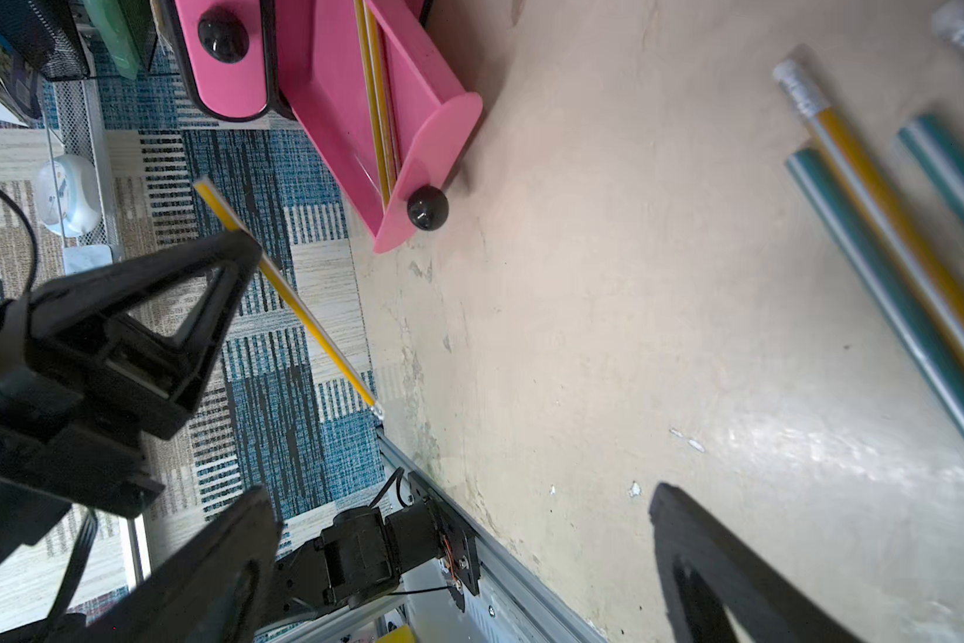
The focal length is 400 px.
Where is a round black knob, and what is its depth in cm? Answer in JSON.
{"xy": [224, 36], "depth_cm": 27.0}
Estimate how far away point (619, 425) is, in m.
0.215
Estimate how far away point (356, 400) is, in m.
0.801
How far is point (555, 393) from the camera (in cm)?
26.1
